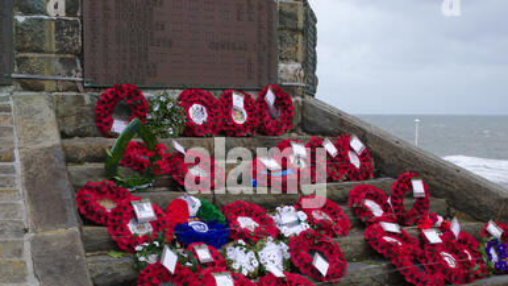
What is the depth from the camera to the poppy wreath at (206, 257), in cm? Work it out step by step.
Edge pixels: (185, 248), (226, 267)
True span parallel to the image plane ≈ 32.6 cm
Span in pixels = sqrt((226 - 185)^2 + (267 - 248)^2) = 45 px
Focal length ≈ 570 px
Depth = focal length * true span / span in pixels = 570 * 32.6 / 45 = 412.9 cm
